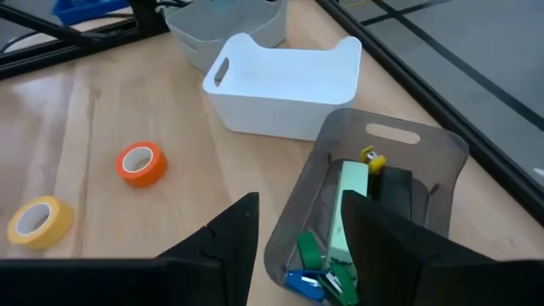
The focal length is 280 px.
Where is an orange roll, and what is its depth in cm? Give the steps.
Location: (142, 164)
Edges: (125, 180), (158, 147)
Size in the image = √((158 − 125)² + (180 − 147)²) = 47 px
Physical size ≈ 6.0 cm
Distance = focal length × physical size / size in the image = 280 × 6.0 / 47 = 35.7 cm
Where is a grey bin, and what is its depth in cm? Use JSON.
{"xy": [202, 24], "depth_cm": 52.6}
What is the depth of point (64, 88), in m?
0.532
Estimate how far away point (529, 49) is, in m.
1.699
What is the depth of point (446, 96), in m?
1.560
